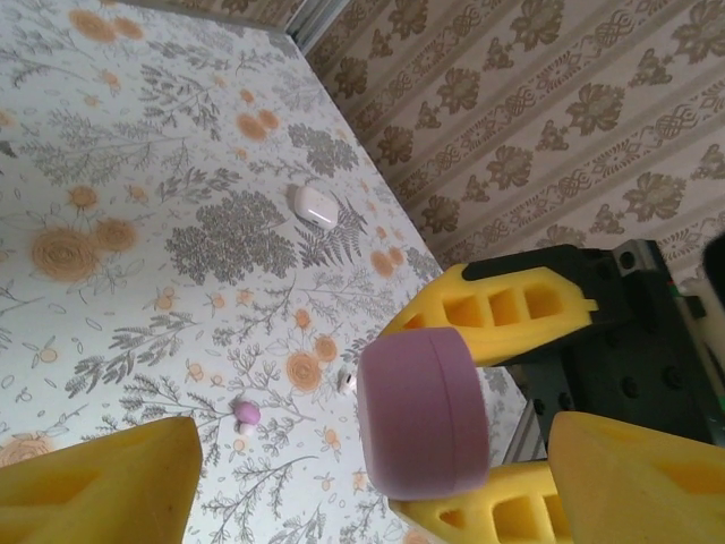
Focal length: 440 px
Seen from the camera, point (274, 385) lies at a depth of 15.6 inches.
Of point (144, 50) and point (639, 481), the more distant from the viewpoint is point (144, 50).
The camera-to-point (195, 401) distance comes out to 13.4 inches.
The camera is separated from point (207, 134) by 19.0 inches.
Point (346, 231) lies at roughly 22.6 inches from the camera.
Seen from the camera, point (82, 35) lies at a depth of 16.8 inches.
